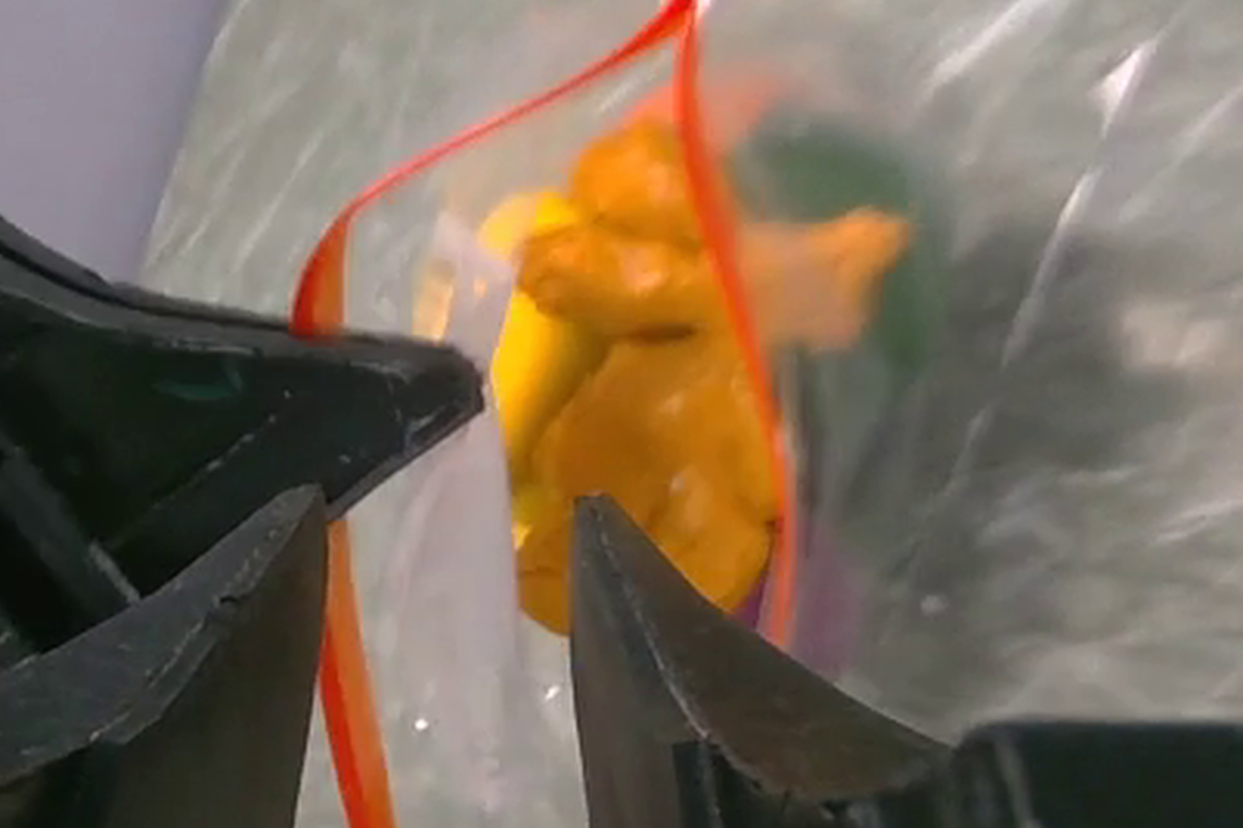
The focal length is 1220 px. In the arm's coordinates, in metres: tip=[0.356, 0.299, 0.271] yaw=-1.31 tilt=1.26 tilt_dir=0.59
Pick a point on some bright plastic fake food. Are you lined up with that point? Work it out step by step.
Bright plastic fake food: pixel (680, 255)
Where the gripper would land, going straight down: (1148, 603)
Gap right in the picture ≈ -0.057 m
Gap up in the picture ≈ 0.080 m
Picture right, in the arm's axes = (cos(yaw), sin(yaw)) = (cos(-1.31), sin(-1.31)) = (0.258, -0.966)
Picture up, in the arm's axes = (-sin(yaw), cos(yaw)) = (0.966, 0.258)
Move = gap right × picture right + gap up × picture up = -0.057 × (0.258, -0.966) + 0.080 × (0.966, 0.258) = (0.063, 0.076) m
New position = tip + move = (0.356, 0.299) + (0.063, 0.076) = (0.419, 0.375) m
Length of the move = √(0.063² + 0.076²) = 0.099 m
Lined up (within 0.02 m)? 0.099 ≥ 0.02, so no
